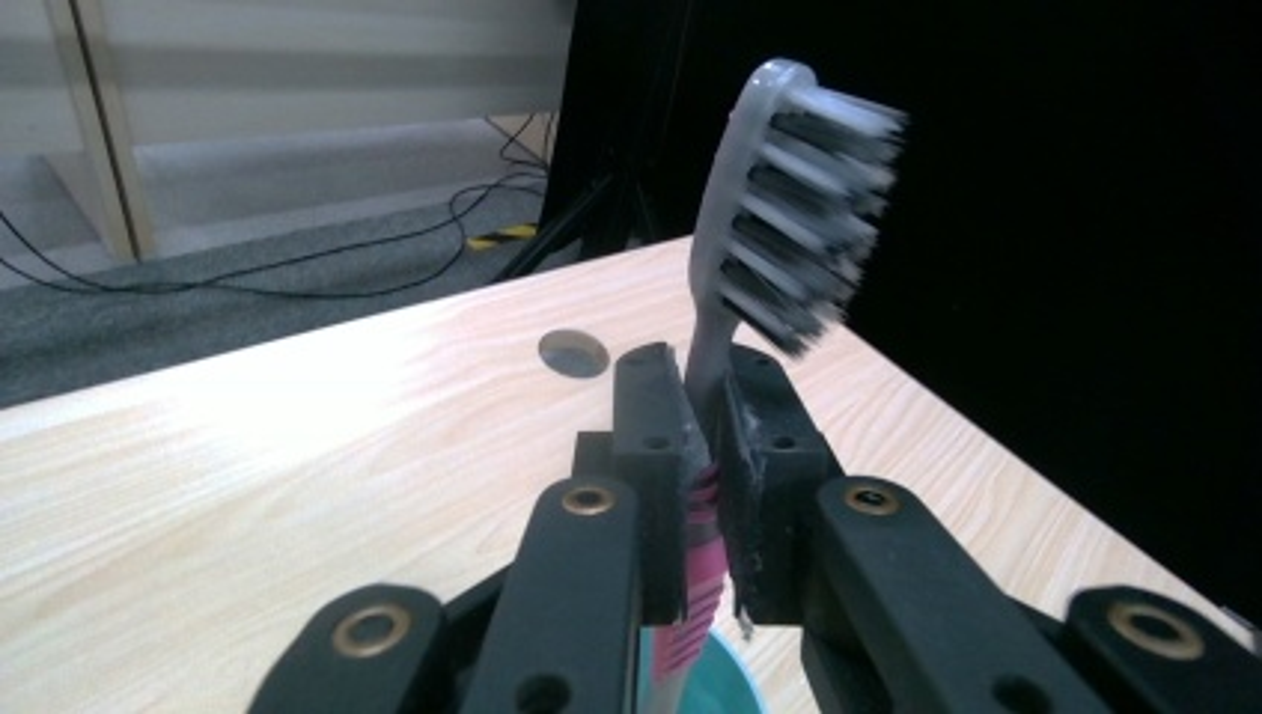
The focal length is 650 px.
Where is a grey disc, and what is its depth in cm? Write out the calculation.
Location: (575, 352)
Edge pixels: (540, 354), (605, 354)
Size in the image = 605 - 540 = 65 px
Physical size: about 4.6 cm
Depth = focal length * physical size / size in the image = 650 * 4.6 / 65 = 46.0 cm
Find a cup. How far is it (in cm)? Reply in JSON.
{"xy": [745, 679], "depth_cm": 19.6}
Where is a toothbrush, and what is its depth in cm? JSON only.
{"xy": [760, 224], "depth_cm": 8.4}
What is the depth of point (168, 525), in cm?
28.1
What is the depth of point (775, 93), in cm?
7.7
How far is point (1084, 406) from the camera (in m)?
0.914
